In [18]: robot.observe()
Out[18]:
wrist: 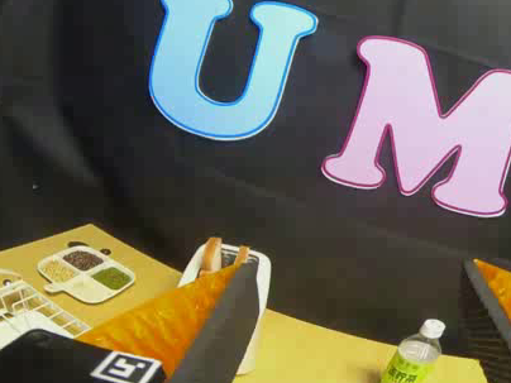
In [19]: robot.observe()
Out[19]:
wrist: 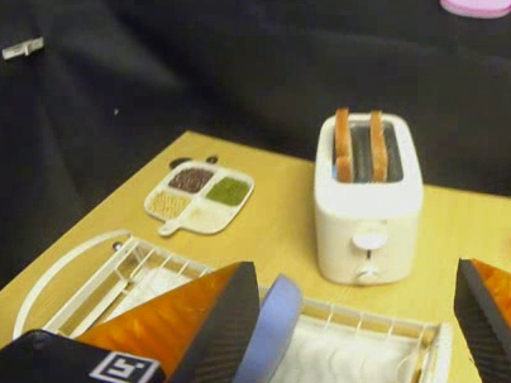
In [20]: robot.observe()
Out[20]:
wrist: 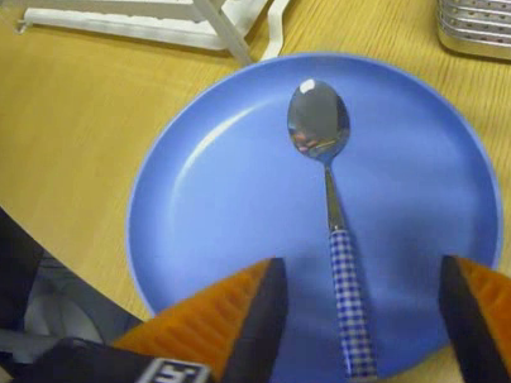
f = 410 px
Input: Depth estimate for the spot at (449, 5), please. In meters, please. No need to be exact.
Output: roughly 0.18 meters
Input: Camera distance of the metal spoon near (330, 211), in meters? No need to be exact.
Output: roughly 0.21 meters
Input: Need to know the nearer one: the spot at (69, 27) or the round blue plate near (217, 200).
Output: the round blue plate near (217, 200)
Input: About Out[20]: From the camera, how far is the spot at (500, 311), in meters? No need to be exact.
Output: roughly 0.10 meters
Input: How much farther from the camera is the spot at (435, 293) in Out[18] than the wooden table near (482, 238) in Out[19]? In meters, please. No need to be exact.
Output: 0.19 meters
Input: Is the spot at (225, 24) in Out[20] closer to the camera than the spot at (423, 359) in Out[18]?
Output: yes
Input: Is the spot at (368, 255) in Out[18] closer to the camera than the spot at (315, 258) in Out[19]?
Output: no
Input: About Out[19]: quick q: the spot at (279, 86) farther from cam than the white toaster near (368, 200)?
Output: yes
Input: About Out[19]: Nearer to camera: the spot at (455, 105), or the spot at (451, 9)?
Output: the spot at (451, 9)
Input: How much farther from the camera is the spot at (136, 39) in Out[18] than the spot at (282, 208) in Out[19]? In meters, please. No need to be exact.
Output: 0.15 meters
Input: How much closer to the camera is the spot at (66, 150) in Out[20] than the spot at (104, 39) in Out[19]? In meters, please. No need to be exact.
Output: 0.46 meters
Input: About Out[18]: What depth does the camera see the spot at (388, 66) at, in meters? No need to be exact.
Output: roughly 0.65 meters
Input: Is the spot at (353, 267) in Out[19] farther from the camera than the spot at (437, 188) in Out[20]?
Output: yes
